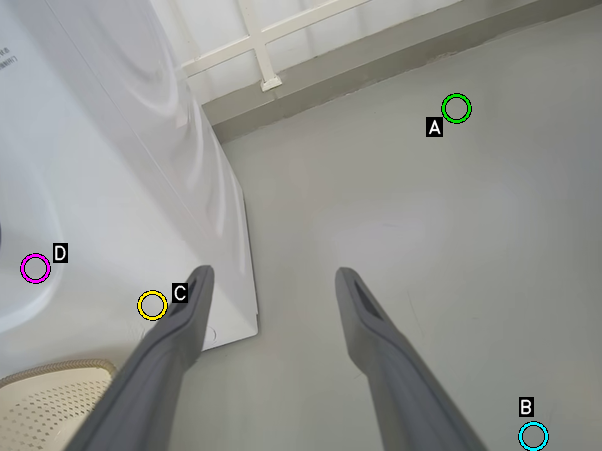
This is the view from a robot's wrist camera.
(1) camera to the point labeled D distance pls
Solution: 30.3 centimeters
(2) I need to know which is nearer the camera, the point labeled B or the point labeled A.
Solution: the point labeled B
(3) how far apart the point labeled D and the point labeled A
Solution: 83.6 centimeters
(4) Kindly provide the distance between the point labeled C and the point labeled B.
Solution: 42.4 centimeters
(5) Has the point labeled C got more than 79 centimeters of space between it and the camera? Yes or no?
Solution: no
